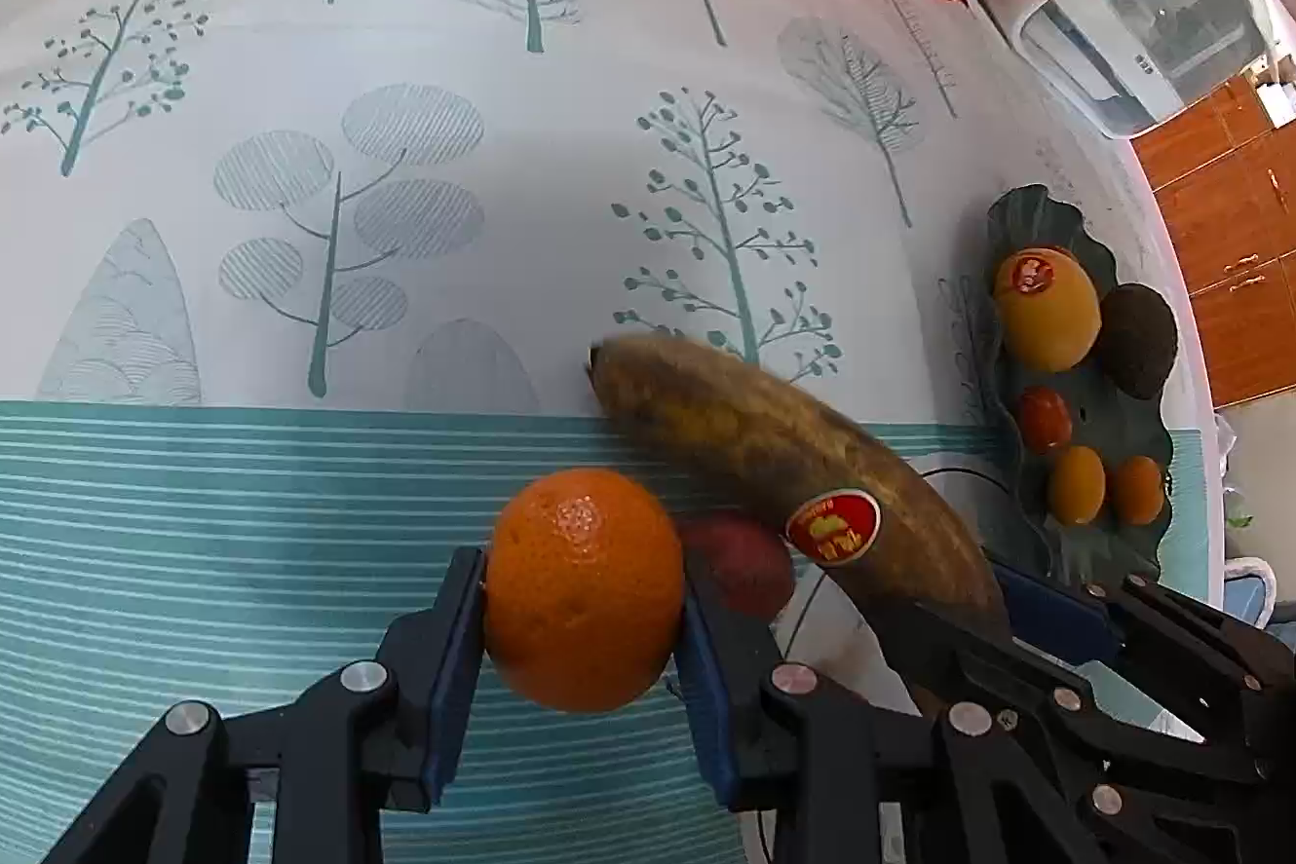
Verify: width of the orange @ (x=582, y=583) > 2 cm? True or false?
True
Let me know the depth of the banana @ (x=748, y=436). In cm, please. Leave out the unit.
13.6
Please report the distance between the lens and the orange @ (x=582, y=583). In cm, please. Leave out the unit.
9.5
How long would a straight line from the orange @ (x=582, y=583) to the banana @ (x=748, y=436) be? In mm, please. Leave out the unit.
61
